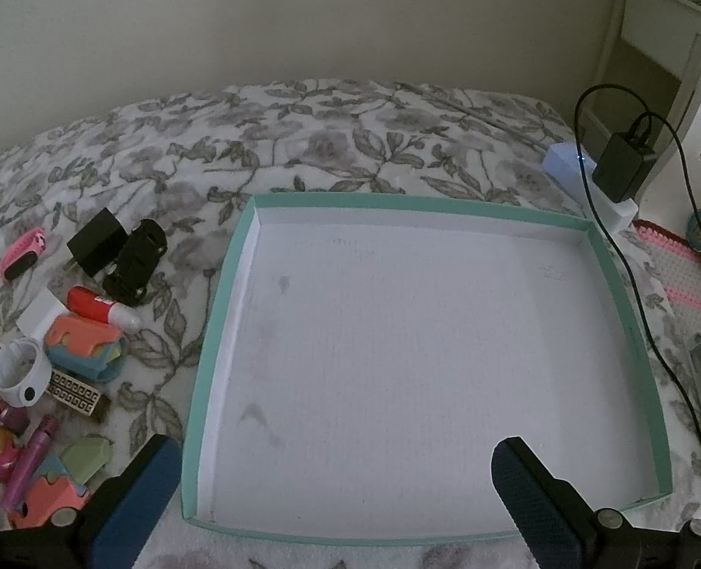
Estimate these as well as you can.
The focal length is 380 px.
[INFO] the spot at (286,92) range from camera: 46.7 cm
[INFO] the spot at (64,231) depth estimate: 31.5 cm
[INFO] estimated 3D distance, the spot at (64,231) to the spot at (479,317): 41.1 cm
